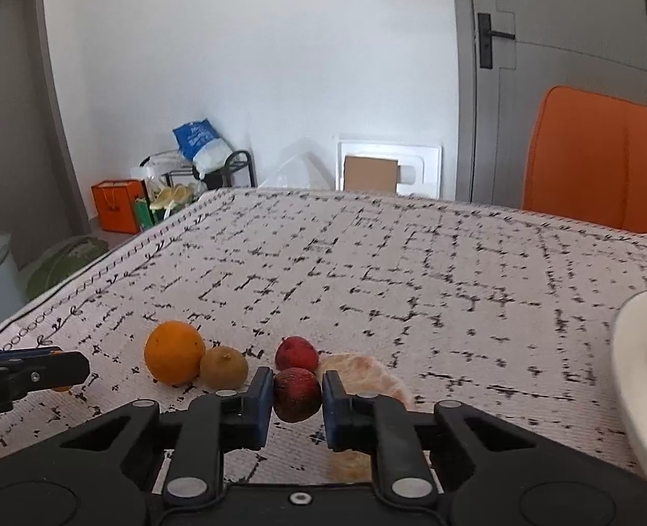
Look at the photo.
Input: the camera and the surface at (x=555, y=274) less than 0.46 meters apart? Answer in JSON.
Output: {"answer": true}
Input: More than 3 meters between the camera and the surface at (x=119, y=199)? Answer in JSON.
Output: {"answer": false}
Input: Can you tell me whether the surface at (x=402, y=274) or the surface at (x=19, y=278) is closer to the camera? Answer in JSON.
Output: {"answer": "surface at (x=402, y=274)"}
Input: How far off is the surface at (x=436, y=90) from the surface at (x=480, y=211) (meters)? Answer in JSON.
Output: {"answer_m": 1.255}
Input: From this vantage point, how far off is the surface at (x=314, y=117) (meters)? Answer in JSON.
Output: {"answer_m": 1.694}
Input: What's the camera depth reading for the surface at (x=436, y=90) (meters)? Answer in JSON.
Output: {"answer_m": 1.437}
Input: Range to the surface at (x=480, y=211) (meters)? Answer in JSON.
Output: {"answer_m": 0.411}
